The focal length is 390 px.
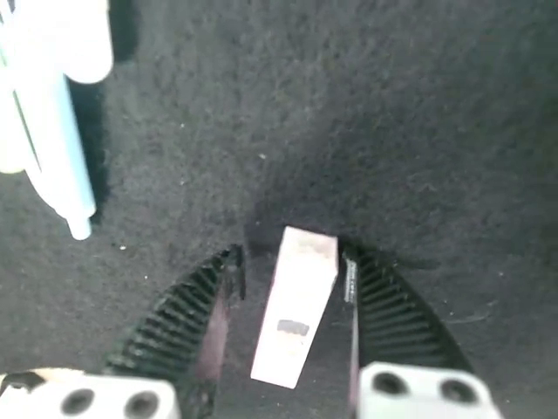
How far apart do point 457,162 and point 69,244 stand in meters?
0.124

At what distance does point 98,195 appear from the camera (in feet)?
0.399

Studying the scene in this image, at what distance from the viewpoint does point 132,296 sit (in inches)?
5.80

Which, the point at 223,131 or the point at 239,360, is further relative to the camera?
the point at 239,360

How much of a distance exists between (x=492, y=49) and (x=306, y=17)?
3.9 centimetres

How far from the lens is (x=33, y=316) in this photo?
16.5 centimetres

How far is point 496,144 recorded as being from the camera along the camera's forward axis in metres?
0.093

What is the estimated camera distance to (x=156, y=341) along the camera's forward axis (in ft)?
0.299

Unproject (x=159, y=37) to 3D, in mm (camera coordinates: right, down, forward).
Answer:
(-26, -39, 91)

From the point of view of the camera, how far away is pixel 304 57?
0.089 metres

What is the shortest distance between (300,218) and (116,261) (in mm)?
68

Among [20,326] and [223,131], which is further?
[20,326]

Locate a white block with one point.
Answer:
[295, 323]

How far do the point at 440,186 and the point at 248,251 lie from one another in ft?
0.194

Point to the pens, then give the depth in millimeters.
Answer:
[52, 132], 99 millimeters

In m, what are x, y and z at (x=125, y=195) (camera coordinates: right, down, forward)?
(-0.045, -0.003, 0.120)

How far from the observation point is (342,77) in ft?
0.294

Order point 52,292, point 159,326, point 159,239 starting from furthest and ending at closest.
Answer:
point 52,292 → point 159,239 → point 159,326

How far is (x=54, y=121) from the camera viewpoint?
0.319ft
